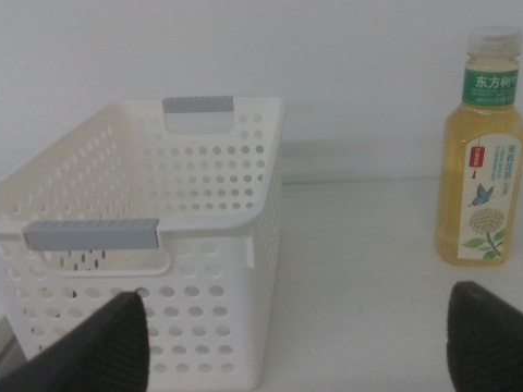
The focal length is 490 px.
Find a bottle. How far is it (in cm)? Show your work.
Position in the image: (484, 142)
Endpoints: (474, 265), (494, 26)
Apparent span = sqrt((494 - 474)^2 + (265 - 26)^2) = 240 px
Real span: about 20.6 cm
Distance = focal length * real span / apparent span = 490 * 20.6 / 240 = 42.1 cm
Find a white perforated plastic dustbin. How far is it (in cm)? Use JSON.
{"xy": [135, 210], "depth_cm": 52.7}
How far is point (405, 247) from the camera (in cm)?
49.4
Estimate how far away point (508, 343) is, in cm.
9.2
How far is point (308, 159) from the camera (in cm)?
62.8
